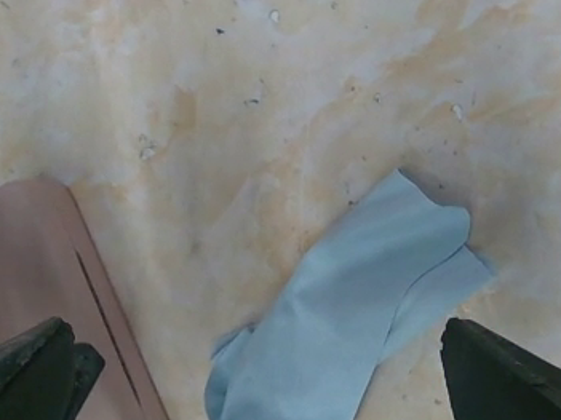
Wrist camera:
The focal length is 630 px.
1. Find the distance between the surface at (544, 318) and the camera.
215 mm.
2. Give me the depth of the surface at (21, 82).
321 mm.
3. the surface at (87, 241) or the surface at (486, 203) nearer to camera
The surface at (486, 203).
4. please estimate depth for the surface at (379, 230)
233 mm.
5. Along the viewing direction, how far away is the surface at (237, 412)?
249 mm.
